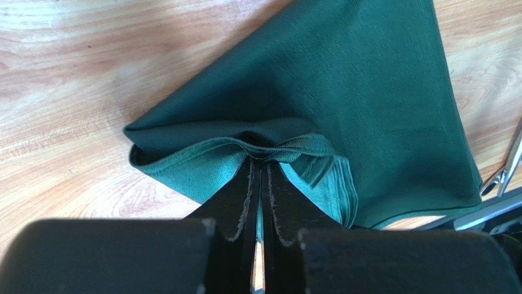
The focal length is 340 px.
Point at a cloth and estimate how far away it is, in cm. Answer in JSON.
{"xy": [323, 98], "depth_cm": 17.7}
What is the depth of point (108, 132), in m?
0.151
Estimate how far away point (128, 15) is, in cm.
12.2
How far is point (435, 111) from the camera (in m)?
0.207
